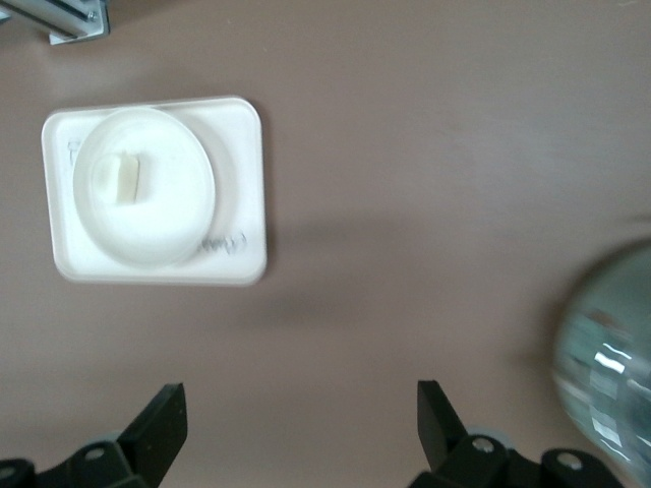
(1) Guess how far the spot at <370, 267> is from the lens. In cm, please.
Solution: 45.7 cm
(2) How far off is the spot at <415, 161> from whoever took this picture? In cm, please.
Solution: 43.3 cm
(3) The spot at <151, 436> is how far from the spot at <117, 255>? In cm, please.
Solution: 46.2 cm
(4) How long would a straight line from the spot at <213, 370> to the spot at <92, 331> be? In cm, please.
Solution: 18.8 cm
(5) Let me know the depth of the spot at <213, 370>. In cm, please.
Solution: 51.3 cm
